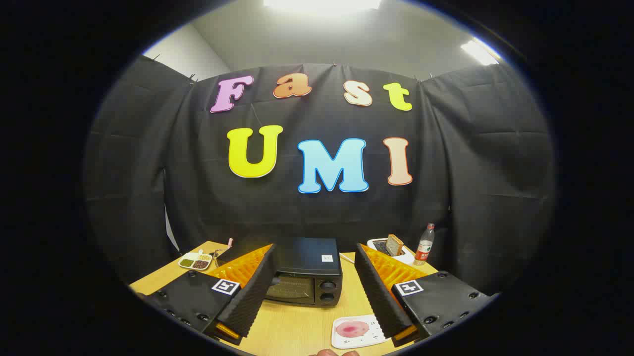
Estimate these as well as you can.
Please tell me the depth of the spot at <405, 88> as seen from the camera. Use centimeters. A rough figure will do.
80 cm
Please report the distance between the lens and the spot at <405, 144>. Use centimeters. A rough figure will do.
78 cm
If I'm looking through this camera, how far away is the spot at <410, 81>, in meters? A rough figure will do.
0.82 m
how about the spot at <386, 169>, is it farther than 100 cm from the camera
no
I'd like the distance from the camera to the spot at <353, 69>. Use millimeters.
781 mm
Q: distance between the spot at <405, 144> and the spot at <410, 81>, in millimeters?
656 mm
